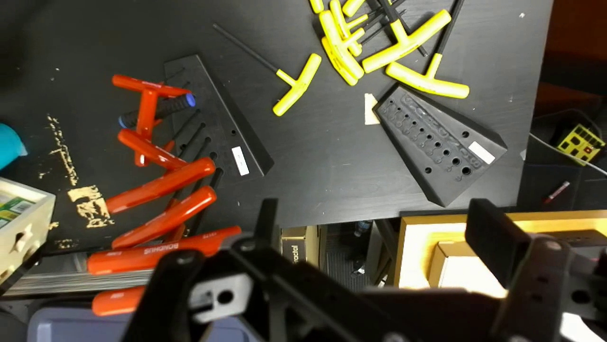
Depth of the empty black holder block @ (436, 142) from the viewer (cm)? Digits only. 53.1
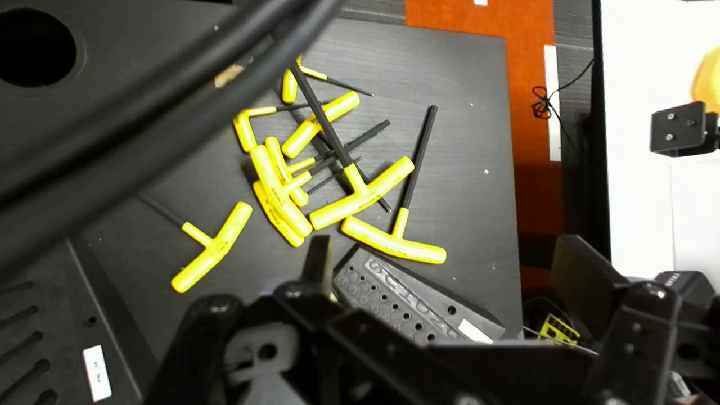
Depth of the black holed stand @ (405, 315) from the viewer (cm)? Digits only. 44.9
